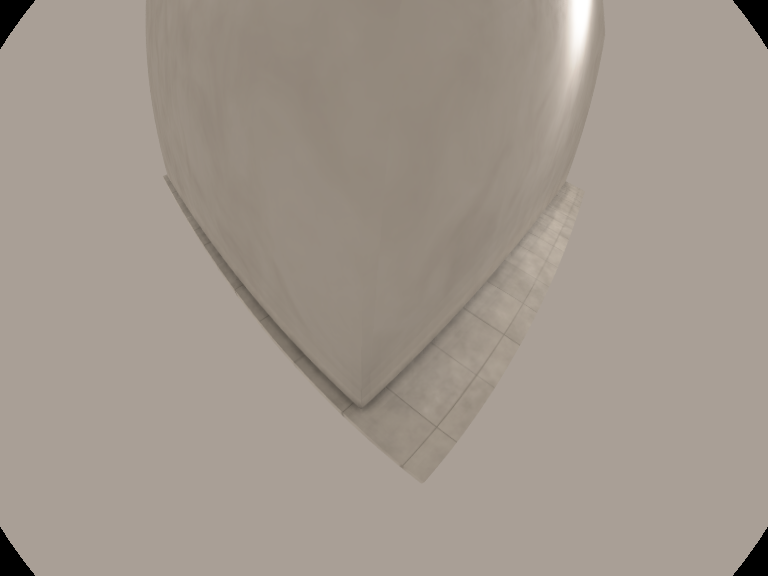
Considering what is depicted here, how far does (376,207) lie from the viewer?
1.354 ft

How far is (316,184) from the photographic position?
447mm

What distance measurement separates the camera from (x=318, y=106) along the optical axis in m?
0.344

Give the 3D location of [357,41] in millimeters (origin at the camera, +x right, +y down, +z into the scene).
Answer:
(-33, -305, 239)

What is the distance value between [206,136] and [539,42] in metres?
1.212

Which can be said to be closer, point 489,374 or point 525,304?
point 489,374

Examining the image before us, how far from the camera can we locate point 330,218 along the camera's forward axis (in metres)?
0.470

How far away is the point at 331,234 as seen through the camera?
493mm

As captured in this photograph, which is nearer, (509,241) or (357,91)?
(357,91)

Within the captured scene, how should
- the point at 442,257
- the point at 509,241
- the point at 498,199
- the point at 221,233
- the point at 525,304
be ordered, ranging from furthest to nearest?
the point at 509,241 → the point at 525,304 → the point at 221,233 → the point at 498,199 → the point at 442,257

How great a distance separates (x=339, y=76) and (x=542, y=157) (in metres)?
1.374

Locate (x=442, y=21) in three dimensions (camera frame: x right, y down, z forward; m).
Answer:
(0.088, -0.400, 0.262)

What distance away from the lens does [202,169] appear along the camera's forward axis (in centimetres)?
100.5

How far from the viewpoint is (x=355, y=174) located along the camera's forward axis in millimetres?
370

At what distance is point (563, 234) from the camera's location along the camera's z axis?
83.24 inches

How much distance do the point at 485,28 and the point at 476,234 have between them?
664 millimetres

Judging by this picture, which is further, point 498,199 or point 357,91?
point 498,199

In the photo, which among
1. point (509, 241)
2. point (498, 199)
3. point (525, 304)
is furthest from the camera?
point (509, 241)

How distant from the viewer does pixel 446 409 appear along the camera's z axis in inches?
38.52

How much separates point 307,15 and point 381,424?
3.736ft

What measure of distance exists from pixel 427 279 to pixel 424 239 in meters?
0.174

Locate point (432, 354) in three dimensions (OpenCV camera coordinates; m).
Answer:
(0.213, 0.293, 1.162)

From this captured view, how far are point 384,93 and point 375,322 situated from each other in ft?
1.577
